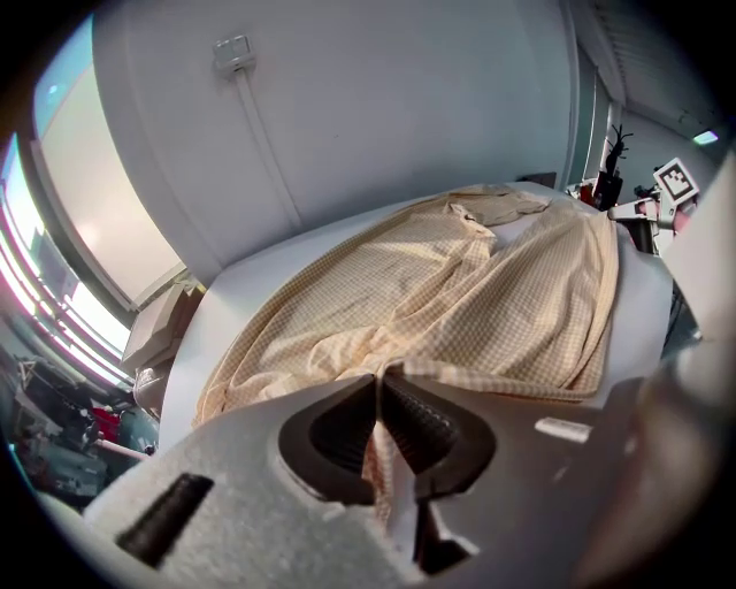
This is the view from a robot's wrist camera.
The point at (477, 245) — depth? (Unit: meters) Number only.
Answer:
0.231
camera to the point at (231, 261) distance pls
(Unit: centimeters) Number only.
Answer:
44.2
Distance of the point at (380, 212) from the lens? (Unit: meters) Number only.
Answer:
0.425
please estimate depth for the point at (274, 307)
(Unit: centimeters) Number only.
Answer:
24.5
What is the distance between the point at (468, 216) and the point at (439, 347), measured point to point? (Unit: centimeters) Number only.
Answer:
27.0
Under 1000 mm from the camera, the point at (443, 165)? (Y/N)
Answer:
Y
